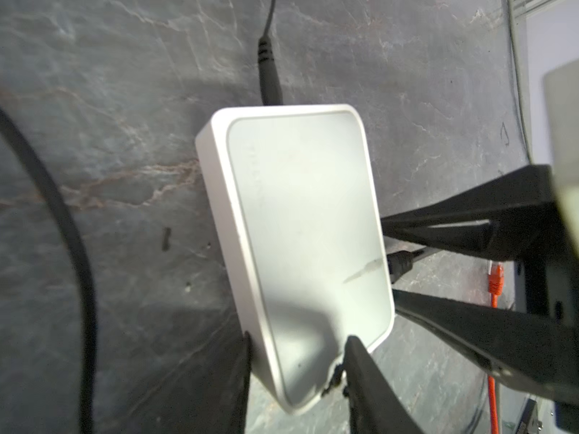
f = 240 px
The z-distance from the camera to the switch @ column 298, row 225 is 0.09 m.
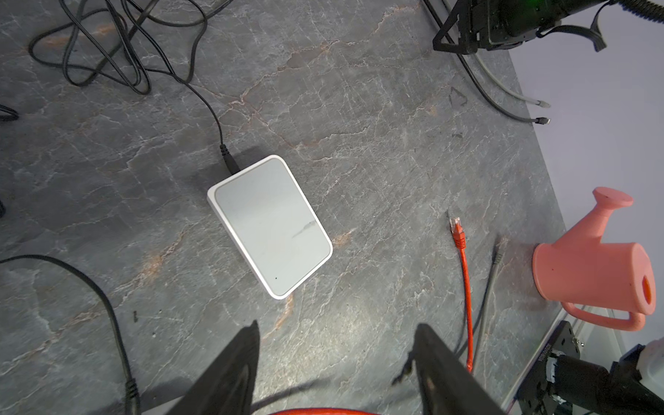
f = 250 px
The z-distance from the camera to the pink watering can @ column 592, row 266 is 0.38 m.
